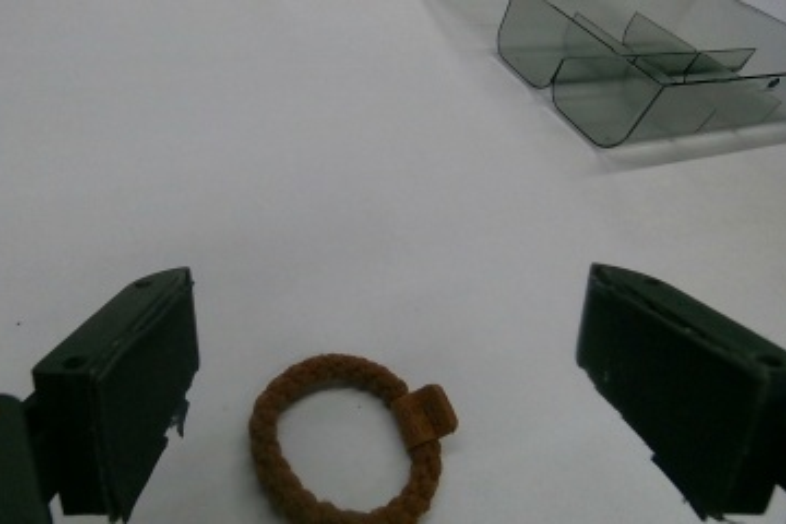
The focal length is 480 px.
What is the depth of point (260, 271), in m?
0.17
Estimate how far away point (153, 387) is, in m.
0.08
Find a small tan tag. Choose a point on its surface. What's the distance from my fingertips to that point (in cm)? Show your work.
Where the fingertips would meet: at (377, 293), depth ≈ 11.4 cm
Small tan tag: at (424, 413), depth ≈ 13.4 cm
Forward = object depth − fingertip depth = 13.4 − 11.4 = 2.0 cm
Right of the fingertips ≈ 1.5 cm
Down from the fingertips ≈ 3.5 cm
Total distance = √(forward² + right² + down²) = √(2.0² + 1.5² + 3.5²) = 4.3 cm
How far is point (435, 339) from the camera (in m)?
0.17
